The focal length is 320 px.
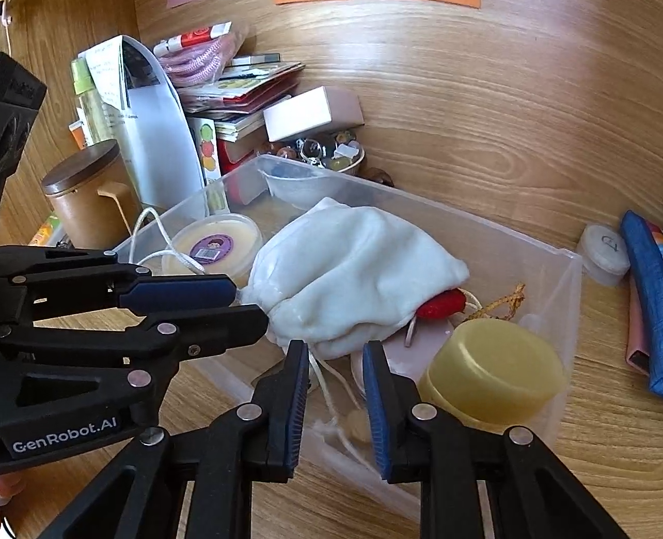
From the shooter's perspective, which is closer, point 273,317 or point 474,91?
point 273,317

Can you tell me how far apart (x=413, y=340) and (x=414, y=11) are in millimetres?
280

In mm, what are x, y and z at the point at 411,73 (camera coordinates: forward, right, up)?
(259, 77, 189)

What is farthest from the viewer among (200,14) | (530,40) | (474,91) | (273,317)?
(200,14)

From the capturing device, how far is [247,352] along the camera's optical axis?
209 mm

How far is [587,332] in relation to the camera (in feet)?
0.641

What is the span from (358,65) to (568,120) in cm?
21.4

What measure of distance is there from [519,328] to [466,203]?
264 mm

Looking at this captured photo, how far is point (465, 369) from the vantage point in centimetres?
8.1

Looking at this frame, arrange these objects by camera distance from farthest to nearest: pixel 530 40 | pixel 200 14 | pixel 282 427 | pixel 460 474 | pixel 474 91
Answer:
pixel 200 14 → pixel 474 91 → pixel 530 40 → pixel 282 427 → pixel 460 474

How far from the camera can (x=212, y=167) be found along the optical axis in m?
0.287

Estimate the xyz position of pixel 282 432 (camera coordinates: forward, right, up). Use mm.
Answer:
(73, -12, -41)

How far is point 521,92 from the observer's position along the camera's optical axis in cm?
22.0

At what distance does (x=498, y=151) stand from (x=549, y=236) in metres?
0.107

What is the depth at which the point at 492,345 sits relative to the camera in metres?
0.081

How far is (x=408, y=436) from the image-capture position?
0.072 m

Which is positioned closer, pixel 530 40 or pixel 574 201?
pixel 530 40

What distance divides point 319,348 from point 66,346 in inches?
4.11

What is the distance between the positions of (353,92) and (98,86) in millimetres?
285

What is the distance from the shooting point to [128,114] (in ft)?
0.930

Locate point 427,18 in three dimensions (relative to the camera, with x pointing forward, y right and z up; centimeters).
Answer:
(21.3, 8.7, 22.9)

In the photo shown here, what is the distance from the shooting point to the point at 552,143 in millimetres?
234

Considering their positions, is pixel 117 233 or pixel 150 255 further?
pixel 117 233
